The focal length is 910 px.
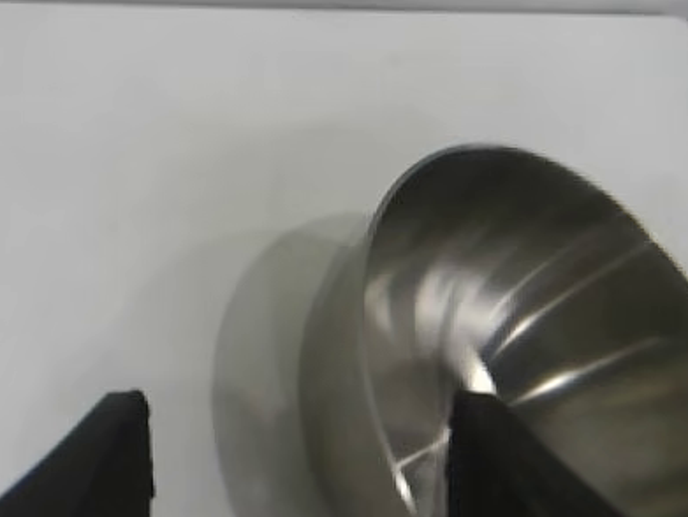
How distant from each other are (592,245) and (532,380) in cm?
6.9

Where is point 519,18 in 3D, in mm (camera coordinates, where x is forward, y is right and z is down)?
(606, 116, -158)

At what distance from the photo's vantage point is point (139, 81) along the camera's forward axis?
16.27 inches

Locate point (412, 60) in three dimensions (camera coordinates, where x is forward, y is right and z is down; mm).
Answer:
(527, 39, -114)

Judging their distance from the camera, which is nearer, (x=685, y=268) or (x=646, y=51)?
(x=685, y=268)

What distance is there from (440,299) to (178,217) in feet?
0.422

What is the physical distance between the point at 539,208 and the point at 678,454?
118 mm

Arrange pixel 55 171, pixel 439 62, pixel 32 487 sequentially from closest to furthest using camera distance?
pixel 32 487 → pixel 55 171 → pixel 439 62

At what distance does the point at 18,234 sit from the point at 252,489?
5.24 inches

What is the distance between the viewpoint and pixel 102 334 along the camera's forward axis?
34.5cm

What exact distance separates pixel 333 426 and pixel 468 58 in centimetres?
31.0

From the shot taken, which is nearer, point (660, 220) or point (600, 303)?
point (600, 303)

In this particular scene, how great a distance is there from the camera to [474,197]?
1.279 feet

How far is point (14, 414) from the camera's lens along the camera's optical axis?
1.026 ft

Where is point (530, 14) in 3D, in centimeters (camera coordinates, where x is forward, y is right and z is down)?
(61.3, 12.4, -16.3)

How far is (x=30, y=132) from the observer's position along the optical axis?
1.202 feet

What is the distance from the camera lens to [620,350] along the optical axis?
16.24 inches

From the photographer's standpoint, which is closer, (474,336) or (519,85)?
(474,336)

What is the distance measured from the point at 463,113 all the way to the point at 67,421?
0.300 meters

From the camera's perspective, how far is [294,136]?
45.2 cm

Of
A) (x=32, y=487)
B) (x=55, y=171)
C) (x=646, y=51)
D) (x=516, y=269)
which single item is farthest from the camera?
(x=646, y=51)

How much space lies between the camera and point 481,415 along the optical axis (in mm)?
112

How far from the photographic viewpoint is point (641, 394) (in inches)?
15.99
